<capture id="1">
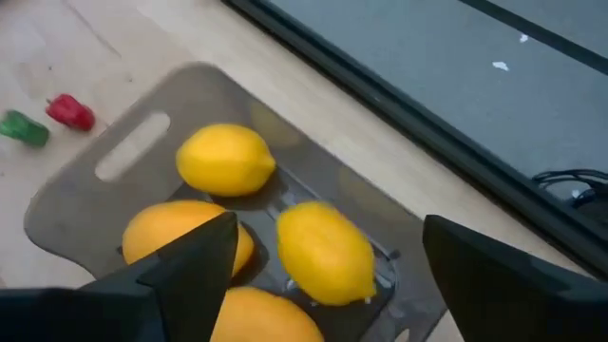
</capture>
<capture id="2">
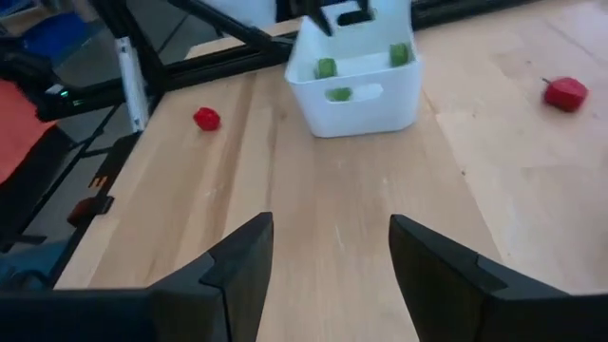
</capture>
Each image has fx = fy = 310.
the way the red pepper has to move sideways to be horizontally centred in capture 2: left.
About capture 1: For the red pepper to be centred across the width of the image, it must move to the right.
